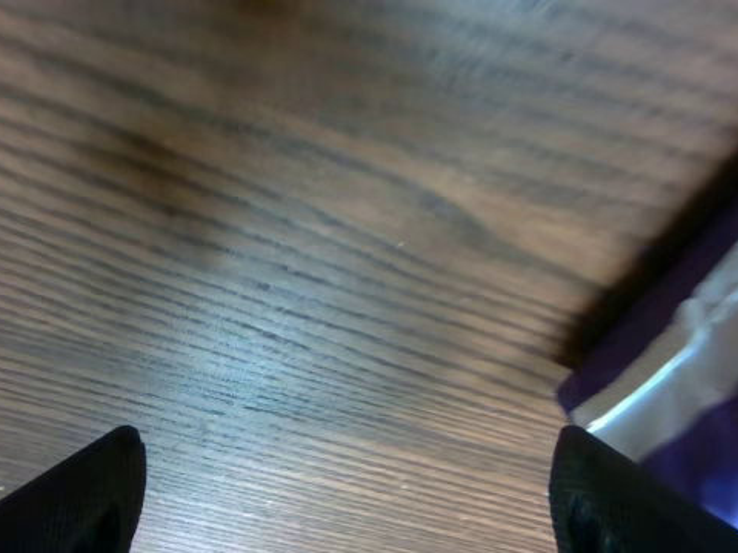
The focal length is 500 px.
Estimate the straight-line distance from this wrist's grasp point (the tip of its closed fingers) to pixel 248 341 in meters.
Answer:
0.05

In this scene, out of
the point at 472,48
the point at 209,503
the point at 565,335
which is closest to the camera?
the point at 472,48

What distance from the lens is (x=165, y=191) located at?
0.11 m

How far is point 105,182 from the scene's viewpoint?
0.350 feet

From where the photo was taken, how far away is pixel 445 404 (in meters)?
0.14

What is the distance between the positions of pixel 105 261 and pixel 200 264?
0.02 meters

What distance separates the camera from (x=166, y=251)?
4.55 inches

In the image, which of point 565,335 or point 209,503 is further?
point 209,503

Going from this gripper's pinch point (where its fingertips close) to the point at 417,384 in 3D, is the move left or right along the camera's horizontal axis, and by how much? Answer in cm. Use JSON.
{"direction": "right", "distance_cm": 2.0}

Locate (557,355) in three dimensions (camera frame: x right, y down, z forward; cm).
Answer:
(5.1, 2.2, 13.9)

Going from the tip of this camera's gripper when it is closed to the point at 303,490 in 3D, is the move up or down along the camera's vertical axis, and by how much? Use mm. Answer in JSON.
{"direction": "down", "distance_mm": 34}

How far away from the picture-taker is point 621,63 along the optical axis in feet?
0.34

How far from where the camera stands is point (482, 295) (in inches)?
5.05

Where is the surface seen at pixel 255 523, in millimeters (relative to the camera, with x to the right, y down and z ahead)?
(-38, 82, 163)

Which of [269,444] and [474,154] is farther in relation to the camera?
[269,444]

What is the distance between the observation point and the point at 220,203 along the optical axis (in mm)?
111

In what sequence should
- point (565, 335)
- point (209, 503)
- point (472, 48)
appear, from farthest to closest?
point (209, 503) → point (565, 335) → point (472, 48)

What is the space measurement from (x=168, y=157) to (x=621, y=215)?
10.5 cm

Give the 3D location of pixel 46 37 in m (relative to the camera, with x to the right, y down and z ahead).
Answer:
(-0.063, -0.047, 0.093)

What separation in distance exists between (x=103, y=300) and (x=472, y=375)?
0.10m

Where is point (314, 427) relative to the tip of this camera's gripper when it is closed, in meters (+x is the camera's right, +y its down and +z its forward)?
(-0.009, 0.010, 0.050)

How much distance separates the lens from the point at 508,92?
0.347 ft

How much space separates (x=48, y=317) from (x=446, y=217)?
0.10 meters

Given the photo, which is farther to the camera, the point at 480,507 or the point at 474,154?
the point at 480,507

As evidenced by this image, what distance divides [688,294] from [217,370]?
11.9cm

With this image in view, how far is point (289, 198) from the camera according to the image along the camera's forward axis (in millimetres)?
112

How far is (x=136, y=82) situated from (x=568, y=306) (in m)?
0.11
